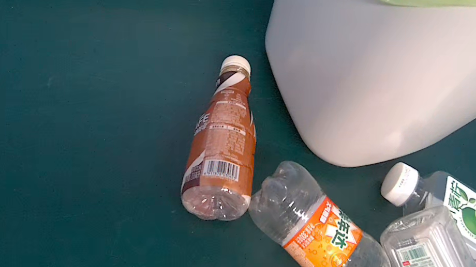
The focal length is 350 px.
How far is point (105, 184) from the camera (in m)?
0.30
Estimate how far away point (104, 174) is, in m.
0.30
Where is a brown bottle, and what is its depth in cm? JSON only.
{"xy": [220, 145], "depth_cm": 28.0}
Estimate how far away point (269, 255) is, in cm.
30.9
